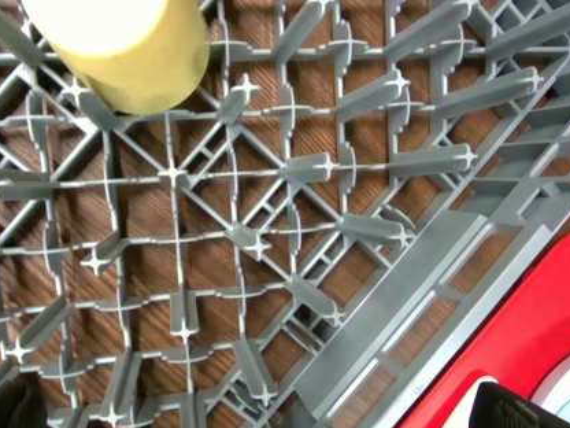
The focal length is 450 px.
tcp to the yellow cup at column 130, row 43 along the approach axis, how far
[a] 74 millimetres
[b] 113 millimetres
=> b
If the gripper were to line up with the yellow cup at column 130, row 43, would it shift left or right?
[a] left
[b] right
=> a
